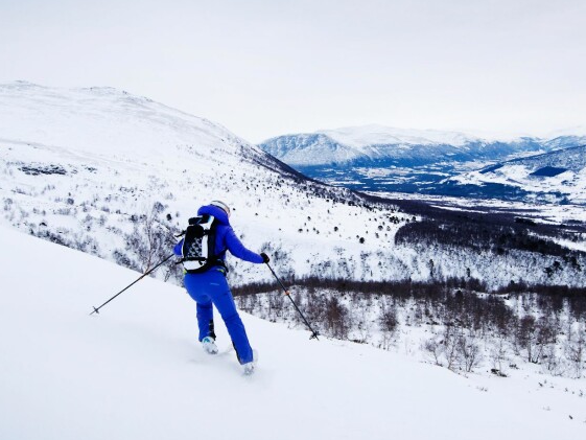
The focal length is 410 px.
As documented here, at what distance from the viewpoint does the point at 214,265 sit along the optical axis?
649 cm

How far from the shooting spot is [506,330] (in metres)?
47.7

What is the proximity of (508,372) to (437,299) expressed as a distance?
93.7 feet

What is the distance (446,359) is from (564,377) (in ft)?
35.4

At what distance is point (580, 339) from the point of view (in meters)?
46.8

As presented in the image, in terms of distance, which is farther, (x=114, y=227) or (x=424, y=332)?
(x=114, y=227)

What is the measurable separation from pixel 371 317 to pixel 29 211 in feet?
165

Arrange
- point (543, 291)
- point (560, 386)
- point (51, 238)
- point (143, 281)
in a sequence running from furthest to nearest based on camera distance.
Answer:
point (543, 291) → point (51, 238) → point (560, 386) → point (143, 281)

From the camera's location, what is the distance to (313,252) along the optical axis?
7705 centimetres

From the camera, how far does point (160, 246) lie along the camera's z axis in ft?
206

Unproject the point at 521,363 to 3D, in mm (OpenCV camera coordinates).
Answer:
(24437, 15271, 40984)

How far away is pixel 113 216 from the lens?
6802cm

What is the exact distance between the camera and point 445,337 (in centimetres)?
4459

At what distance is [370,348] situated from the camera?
440 inches

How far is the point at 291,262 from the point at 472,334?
1402 inches

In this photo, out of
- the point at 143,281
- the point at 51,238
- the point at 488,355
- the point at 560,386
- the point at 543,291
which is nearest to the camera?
the point at 143,281

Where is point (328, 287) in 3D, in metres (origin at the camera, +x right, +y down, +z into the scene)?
(5.82, 10.76, 63.88)

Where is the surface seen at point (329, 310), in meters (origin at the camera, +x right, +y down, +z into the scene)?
(4.86, 11.67, 51.78)

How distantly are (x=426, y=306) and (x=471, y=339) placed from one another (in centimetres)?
1123

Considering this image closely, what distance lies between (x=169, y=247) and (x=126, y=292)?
51423 mm

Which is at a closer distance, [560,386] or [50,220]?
[560,386]

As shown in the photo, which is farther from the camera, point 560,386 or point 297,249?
point 297,249

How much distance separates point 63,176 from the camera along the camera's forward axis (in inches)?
3321
